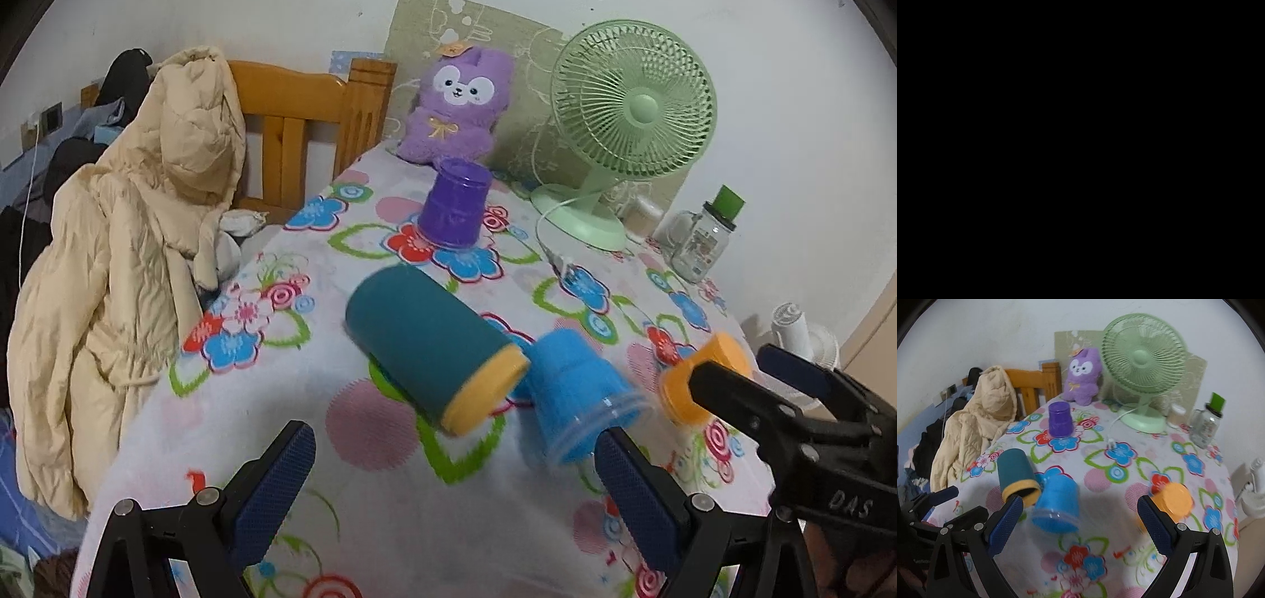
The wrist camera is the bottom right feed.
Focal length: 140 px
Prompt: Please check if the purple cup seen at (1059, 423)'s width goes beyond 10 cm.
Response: No

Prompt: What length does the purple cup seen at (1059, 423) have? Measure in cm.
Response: It measures roughly 9.2 cm.

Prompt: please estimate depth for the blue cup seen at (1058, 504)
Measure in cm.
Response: Depth: 16.4 cm.

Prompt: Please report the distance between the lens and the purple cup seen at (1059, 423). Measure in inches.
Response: It's 12.8 in away.

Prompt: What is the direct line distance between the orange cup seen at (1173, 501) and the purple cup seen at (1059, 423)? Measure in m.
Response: 0.279 m or so.

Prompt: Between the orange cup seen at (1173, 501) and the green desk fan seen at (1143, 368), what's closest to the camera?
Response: Pretty sure it's the orange cup.

